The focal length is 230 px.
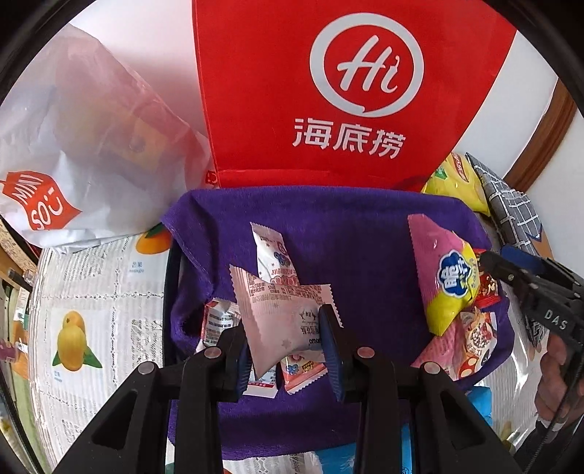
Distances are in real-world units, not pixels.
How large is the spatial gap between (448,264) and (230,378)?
171 millimetres

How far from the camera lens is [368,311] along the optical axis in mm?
181

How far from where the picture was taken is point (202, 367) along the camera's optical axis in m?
0.066

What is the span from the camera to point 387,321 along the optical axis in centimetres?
17.8

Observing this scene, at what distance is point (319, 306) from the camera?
11.1 centimetres

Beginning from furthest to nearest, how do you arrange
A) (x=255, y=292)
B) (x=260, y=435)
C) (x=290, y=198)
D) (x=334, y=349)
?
(x=290, y=198) > (x=260, y=435) > (x=255, y=292) > (x=334, y=349)

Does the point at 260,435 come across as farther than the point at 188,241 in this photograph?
No

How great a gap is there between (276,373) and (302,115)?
0.182 m

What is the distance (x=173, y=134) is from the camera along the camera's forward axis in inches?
6.35

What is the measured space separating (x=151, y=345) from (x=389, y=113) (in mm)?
265

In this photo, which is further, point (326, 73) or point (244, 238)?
point (244, 238)

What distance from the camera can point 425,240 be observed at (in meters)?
0.157

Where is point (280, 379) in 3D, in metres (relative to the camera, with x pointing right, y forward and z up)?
(-0.006, 0.141, -0.089)

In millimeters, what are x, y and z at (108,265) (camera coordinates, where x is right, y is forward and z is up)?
(-185, 176, -13)

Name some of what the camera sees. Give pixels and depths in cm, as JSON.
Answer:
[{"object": "purple cloth", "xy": [347, 226], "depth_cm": 21.6}, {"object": "pale pink packet", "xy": [281, 310], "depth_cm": 9.9}]

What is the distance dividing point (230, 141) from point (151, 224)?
0.112 metres

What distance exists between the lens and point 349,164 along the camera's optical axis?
0.598 ft

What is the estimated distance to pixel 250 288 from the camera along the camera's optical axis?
10.0cm
